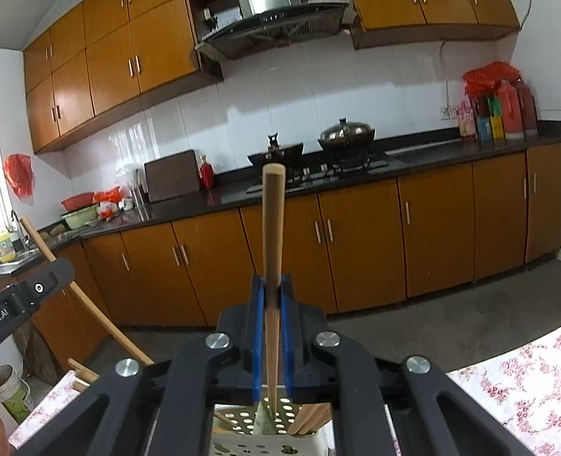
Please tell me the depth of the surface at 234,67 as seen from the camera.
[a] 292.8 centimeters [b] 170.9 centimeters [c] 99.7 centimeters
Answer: [b]
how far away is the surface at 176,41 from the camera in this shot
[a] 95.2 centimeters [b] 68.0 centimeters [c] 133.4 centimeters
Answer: [c]
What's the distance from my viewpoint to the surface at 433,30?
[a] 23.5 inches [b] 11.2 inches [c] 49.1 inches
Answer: [c]
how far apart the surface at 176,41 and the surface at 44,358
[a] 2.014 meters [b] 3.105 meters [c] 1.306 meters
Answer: [a]
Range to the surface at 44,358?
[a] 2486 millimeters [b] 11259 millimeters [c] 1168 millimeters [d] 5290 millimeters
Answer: [c]
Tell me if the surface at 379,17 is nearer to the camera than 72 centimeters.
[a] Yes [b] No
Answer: [b]
